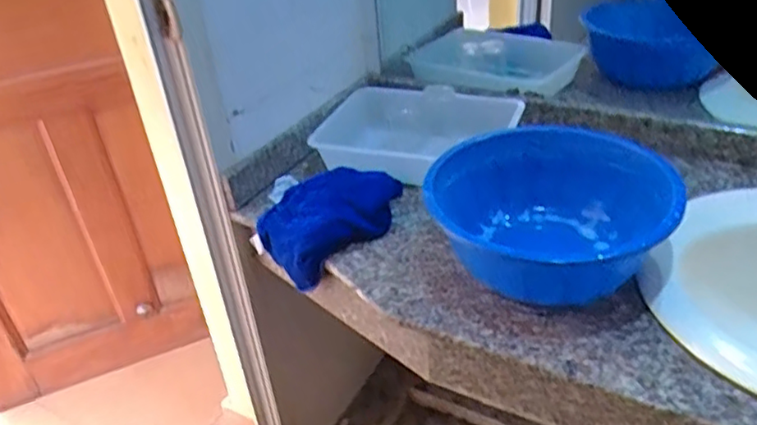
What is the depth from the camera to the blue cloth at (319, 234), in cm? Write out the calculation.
Opposite edges: (272, 259), (386, 173)
Actual size across the line of sight ≈ 22.2 cm
Apparent size = √((386 − 272)² + (259 − 173)²) = 143 px
Focal length ≈ 640 px
Distance from the camera = focal length × actual size ÷ apparent size = 640 × 22.2 ÷ 143 = 99.4 cm
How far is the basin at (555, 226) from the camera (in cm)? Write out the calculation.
Opposite edges: (422, 198), (687, 198)
Actual size across the line of sight ≈ 36.0 cm
Apparent size = 687 − 422 = 265 px
Distance from the camera = focal length × actual size ÷ apparent size = 640 × 36.0 ÷ 265 = 86.9 cm
